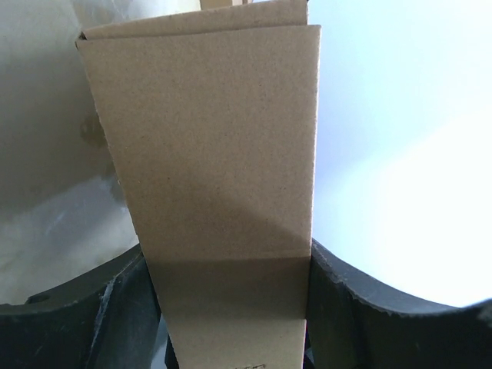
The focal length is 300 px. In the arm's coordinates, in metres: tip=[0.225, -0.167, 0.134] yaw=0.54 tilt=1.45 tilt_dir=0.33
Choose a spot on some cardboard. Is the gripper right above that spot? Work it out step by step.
Cardboard: pixel (207, 109)
Where the gripper would land: left of the picture
Gap right in the picture ≈ 0.004 m
Gap up in the picture ≈ 0.081 m
Picture right, in the arm's axes = (cos(yaw), sin(yaw)) = (cos(0.54), sin(0.54)) = (0.858, 0.514)
Picture up, in the arm's axes = (-sin(yaw), cos(yaw)) = (-0.514, 0.858)
Move = gap right * picture right + gap up * picture up = 0.004 * (0.858, 0.514) + 0.081 * (-0.514, 0.858) = (-0.038, 0.072) m
Target = tip + move = (0.225, -0.167) + (-0.038, 0.072) = (0.187, -0.095) m
Length of the move = sqrt((-0.038)^2 + 0.072^2) = 0.081 m
Lined up (within 0.02 m)? 0.081 >= 0.02, so no
